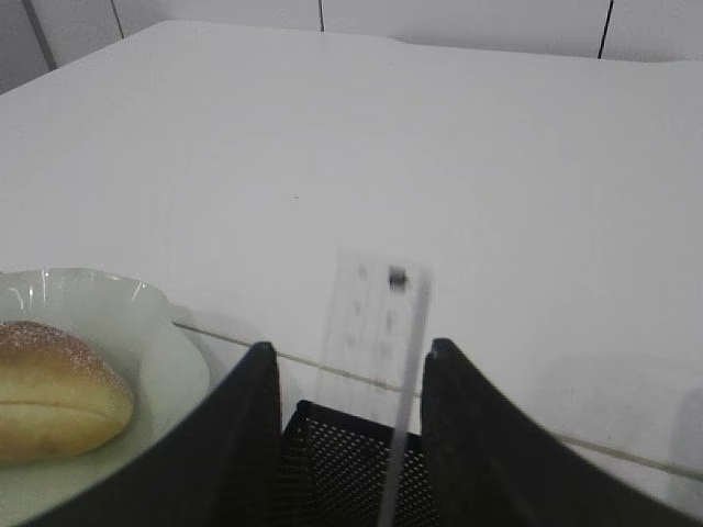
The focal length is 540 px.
The distance between the lens and the surface at (268, 423) is 101mm.
Relative to the camera, the surface at (617, 120) sits at a depth of 550mm.
The camera is separated from the surface at (231, 88) by 681mm.
In camera coordinates, the surface at (202, 396) has a depth of 247mm.
In terms of distance to the camera, between the surface at (659, 217) and the surface at (493, 479) the larger belongs to the surface at (659, 217).
In this image, the depth of the surface at (99, 234) is roughly 444mm.
The actual distance between the surface at (659, 217) and the surface at (202, 396) is close to 360mm.
The distance separating the surface at (231, 88) and the surface at (268, 423) is roughly 639mm.
